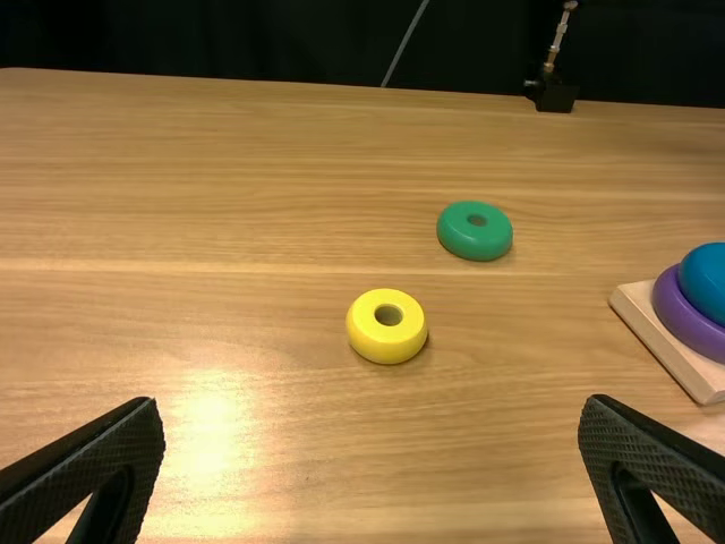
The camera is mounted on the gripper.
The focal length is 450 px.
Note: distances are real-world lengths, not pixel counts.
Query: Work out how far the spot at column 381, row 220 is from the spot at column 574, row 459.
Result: 21.6 cm
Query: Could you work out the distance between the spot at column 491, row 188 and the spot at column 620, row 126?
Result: 26.4 cm
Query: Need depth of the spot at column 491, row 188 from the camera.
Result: 41.1 cm
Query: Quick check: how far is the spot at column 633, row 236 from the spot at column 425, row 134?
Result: 23.1 cm
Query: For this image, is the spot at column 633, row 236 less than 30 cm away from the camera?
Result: no
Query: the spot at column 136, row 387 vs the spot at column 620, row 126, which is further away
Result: the spot at column 620, row 126
